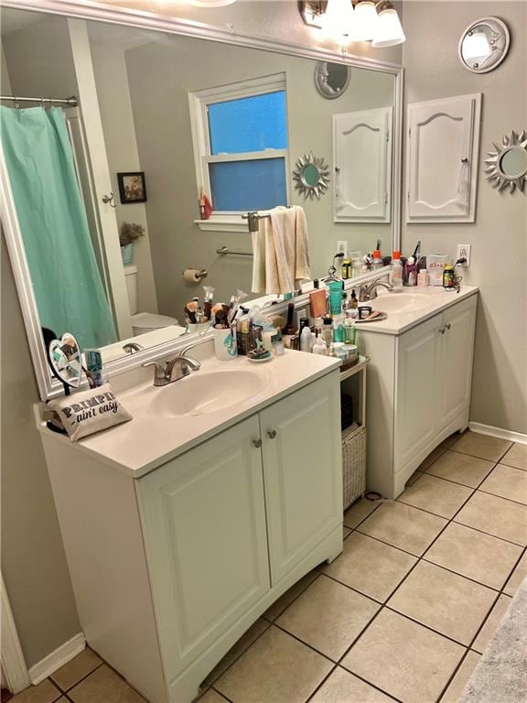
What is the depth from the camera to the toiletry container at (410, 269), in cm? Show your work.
Opposite edges: (410, 255), (410, 286)
True size across the line of sight: about 16.9 cm
Size in pixels = 286 - 255 = 31 px
Focal length: about 540 px
Distance = focal length * true size / size in pixels = 540 * 16.9 / 31 = 294.4 cm
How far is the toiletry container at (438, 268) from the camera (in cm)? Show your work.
Opposite edges: (437, 254), (437, 286)
True size across the line of sight: about 17.5 cm
Size in pixels = 286 - 254 = 32 px
Distance = focal length * true size / size in pixels = 540 * 17.5 / 32 = 295.3 cm
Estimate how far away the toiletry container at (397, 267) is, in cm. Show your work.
Opposite edges: (396, 250), (396, 289)
True size across the line of sight: about 21.3 cm
Size in pixels = 289 - 250 = 39 px
Distance = focal length * true size / size in pixels = 540 * 21.3 / 39 = 294.9 cm
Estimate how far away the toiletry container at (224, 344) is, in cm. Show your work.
Opposite edges: (225, 328), (225, 360)
True size across the line of sight: about 12.2 cm
Size in pixels = 360 - 328 = 32 px
Distance = focal length * true size / size in pixels = 540 * 12.2 / 32 = 205.9 cm
